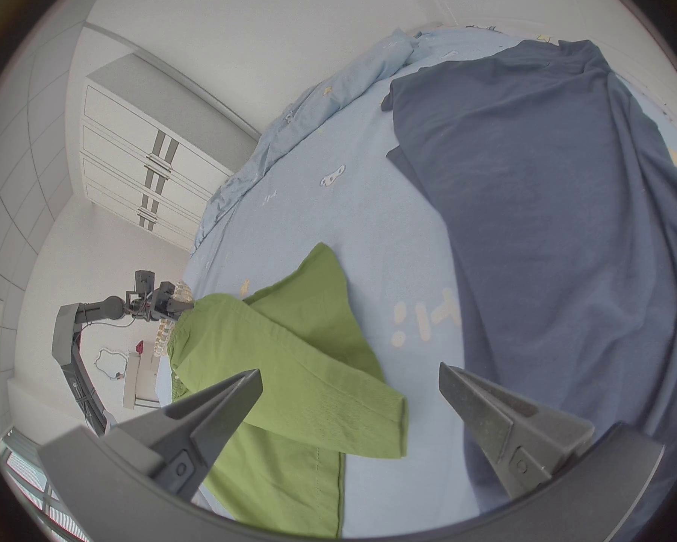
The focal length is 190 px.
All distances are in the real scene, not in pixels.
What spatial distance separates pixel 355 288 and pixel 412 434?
0.393 feet

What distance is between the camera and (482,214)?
0.364 feet

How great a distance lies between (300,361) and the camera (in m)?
0.140

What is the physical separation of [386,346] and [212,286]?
1.717 feet

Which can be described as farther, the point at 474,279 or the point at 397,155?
the point at 397,155

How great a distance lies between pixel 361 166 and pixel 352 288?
0.177m

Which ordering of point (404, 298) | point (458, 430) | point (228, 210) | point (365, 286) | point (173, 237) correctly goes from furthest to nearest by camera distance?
1. point (173, 237)
2. point (228, 210)
3. point (365, 286)
4. point (404, 298)
5. point (458, 430)

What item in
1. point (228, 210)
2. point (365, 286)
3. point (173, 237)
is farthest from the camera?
point (173, 237)

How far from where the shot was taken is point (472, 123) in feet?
0.464

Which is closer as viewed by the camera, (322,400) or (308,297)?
(322,400)

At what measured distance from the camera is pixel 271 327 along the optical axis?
0.594 ft

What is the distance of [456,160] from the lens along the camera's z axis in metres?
0.142

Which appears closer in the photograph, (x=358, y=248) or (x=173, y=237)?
(x=358, y=248)

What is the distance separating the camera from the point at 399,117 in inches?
8.92

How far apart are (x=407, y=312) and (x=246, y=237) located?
1.376ft

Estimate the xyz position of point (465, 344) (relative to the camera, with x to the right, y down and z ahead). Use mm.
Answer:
(73, 42, 96)

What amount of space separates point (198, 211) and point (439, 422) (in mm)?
2082

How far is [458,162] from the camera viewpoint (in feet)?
0.458

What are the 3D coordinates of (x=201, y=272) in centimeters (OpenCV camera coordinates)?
(-54.0, 0.5, 67.4)

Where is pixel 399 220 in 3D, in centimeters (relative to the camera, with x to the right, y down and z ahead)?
(5.6, -4.7, 17.1)

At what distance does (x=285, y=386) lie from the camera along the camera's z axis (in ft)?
0.453

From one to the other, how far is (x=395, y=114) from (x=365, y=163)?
0.097 meters

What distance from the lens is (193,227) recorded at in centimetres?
172.5
